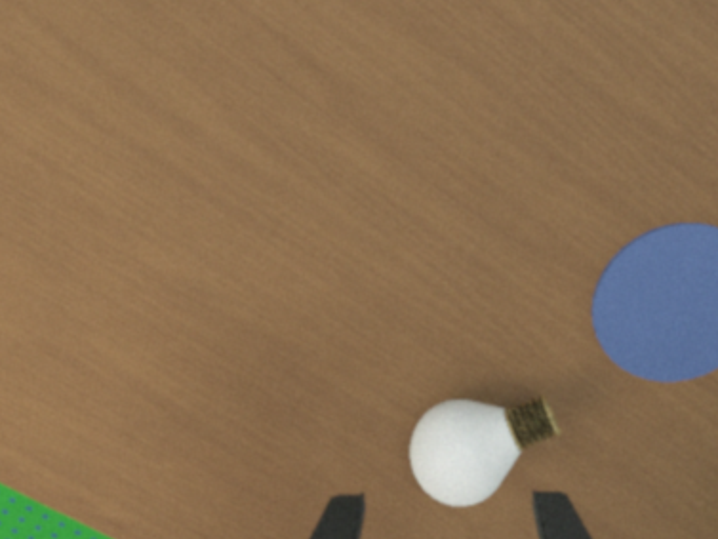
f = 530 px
### Please verify whether the lens is less than 0.14m from the bulb at (475, 446). Reply YES or NO.
NO

### Please verify whether the lens is less than 0.4m from the coaster at (678, 301). Reply YES or NO.
YES

### Please verify whether the lens is less than 0.5m from the point at (130, 248). Reply YES or NO.
YES

### Please verify whether the lens is less than 0.15m from the point at (564, 128). Reply YES or NO.
NO

